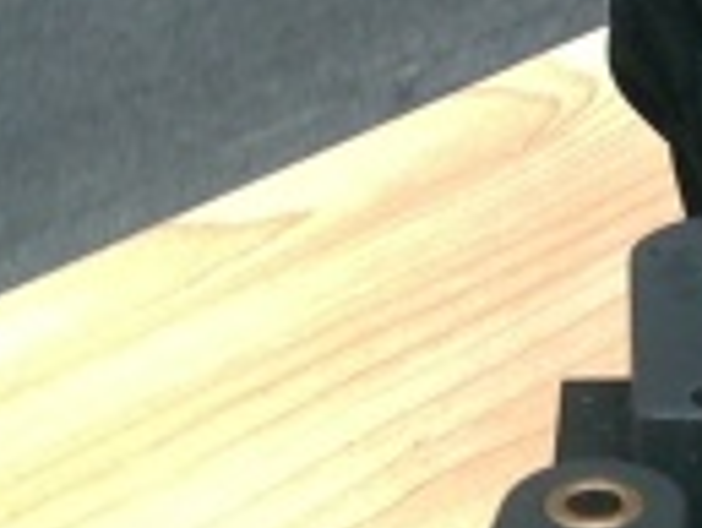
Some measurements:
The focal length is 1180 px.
The z-distance from the camera to the point at (536, 204) is 29 cm.
The point at (111, 13) has a depth from the camera of 127 cm.
Of the point at (144, 117) and the point at (525, 111), the one sitting further away is the point at (144, 117).
